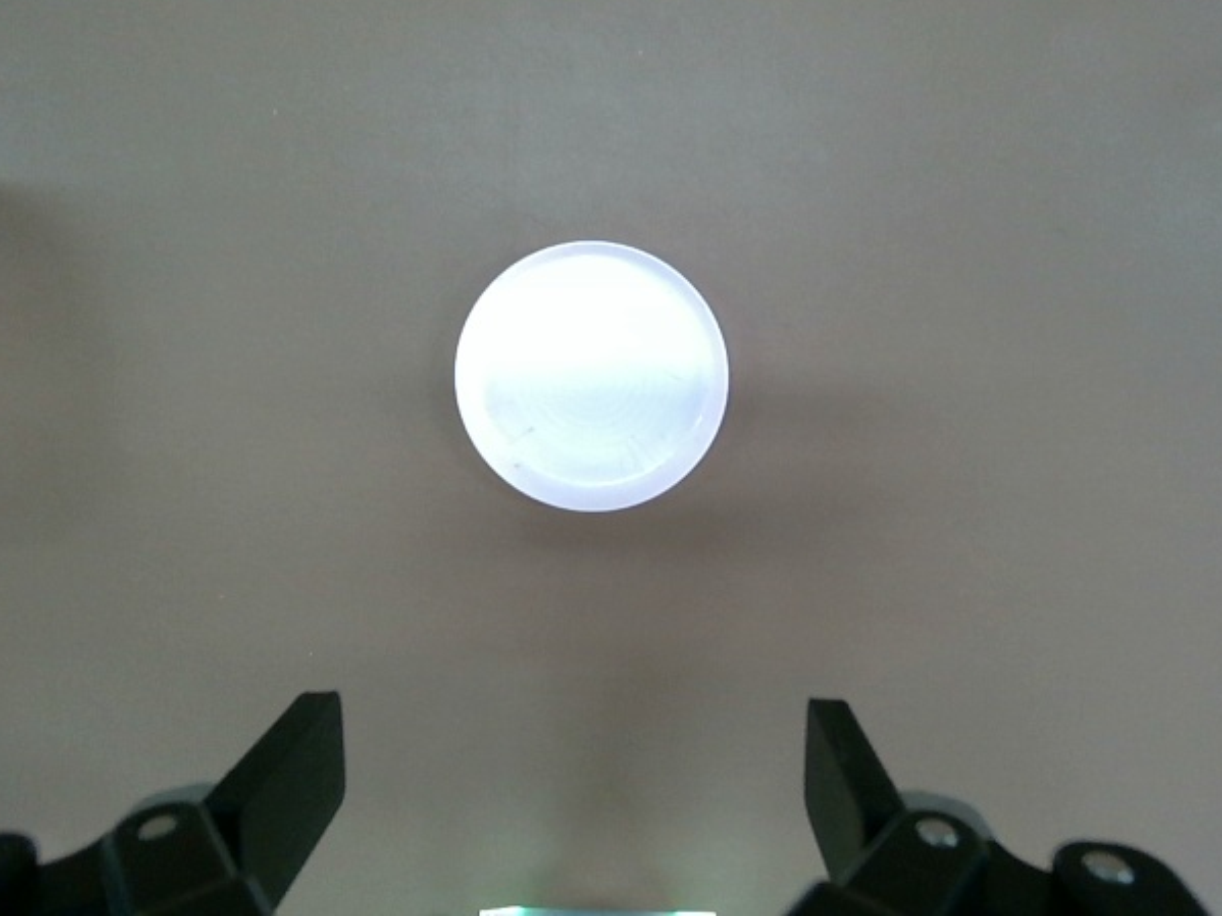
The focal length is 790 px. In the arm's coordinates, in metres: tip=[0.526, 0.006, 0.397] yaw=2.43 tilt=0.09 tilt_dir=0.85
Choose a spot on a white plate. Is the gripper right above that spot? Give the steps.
White plate: at (590, 376)
Spot straight below the gripper: (613, 401)
Gap right in the picture ≈ -0.016 m
Gap up in the picture ≈ 0.017 m
Picture right, in the arm's axes = (cos(yaw), sin(yaw)) = (cos(2.43), sin(2.43)) = (-0.757, 0.653)
Picture up, in the arm's axes = (-sin(yaw), cos(yaw)) = (-0.653, -0.757)
Move = gap right × picture right + gap up × picture up = -0.016 × (-0.757, 0.653) + 0.017 × (-0.653, -0.757) = (0.001, -0.023) m
Goal = tip + move = (0.526, 0.006) + (0.001, -0.023) = (0.527, -0.017) m
Distance to move = √(0.001² + (-0.023)²) = 0.023 m
Lined up (within 0.02 m)? 0.023 ≥ 0.02, so no
